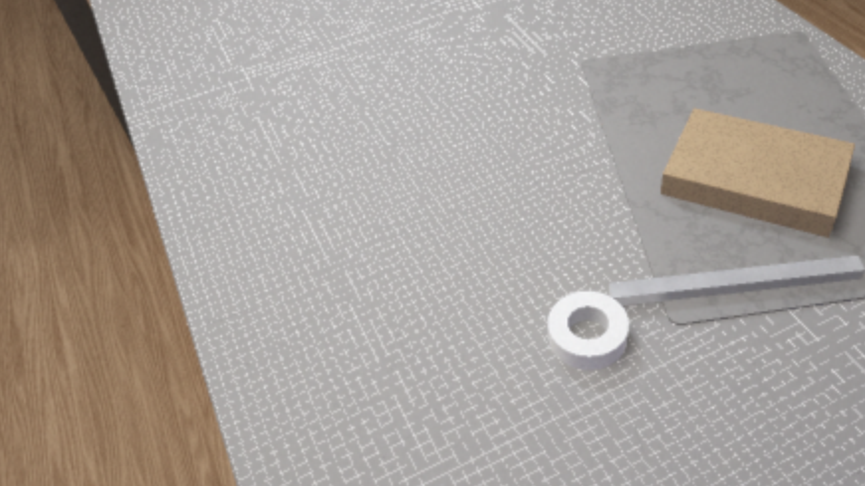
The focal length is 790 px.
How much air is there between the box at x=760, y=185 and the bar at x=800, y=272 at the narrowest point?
about 3.0 centimeters

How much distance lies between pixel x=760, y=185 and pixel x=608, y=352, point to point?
about 21.2 centimeters

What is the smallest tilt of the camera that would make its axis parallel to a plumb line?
about 43°

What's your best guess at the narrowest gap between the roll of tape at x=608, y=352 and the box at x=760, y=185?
about 13.8 centimeters

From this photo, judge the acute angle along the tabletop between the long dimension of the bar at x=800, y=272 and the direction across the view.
about 2°

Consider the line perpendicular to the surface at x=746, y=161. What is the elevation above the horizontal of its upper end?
about 90°

